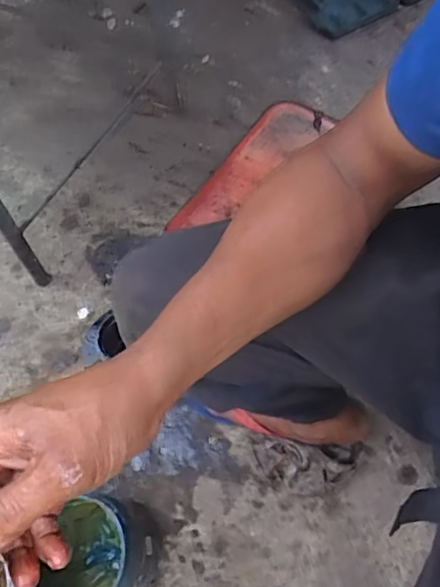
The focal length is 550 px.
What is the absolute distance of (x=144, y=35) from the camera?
1.20m

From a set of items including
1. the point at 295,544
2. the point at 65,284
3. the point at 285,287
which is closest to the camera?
the point at 285,287

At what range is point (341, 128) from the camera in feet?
1.32

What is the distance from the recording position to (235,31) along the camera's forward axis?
1.16 metres

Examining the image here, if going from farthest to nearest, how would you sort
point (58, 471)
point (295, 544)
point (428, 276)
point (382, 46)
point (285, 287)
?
point (382, 46) > point (295, 544) > point (428, 276) > point (285, 287) > point (58, 471)

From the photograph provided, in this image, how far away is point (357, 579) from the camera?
0.74 metres

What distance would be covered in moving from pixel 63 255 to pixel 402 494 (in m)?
0.67

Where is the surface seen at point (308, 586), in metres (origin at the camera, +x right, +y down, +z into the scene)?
(0.116, 0.386, 0.738)

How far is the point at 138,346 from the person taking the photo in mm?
320

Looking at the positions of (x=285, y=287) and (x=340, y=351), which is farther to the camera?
(x=340, y=351)

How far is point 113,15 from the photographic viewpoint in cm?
123.8

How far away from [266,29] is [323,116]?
26.2 centimetres

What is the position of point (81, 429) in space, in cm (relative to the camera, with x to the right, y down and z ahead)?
(-7.1, 6.9, 28.2)

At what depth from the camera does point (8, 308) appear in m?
0.94

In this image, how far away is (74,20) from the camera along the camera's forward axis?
1.26m

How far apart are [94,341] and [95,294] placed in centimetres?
13.1

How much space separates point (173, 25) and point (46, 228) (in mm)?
561

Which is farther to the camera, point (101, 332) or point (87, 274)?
point (87, 274)

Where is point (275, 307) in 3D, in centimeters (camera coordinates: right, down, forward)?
(3.8, 0.9, 38.0)

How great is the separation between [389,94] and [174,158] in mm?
754

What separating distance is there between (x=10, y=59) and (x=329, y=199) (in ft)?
3.51

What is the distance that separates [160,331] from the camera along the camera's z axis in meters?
0.33
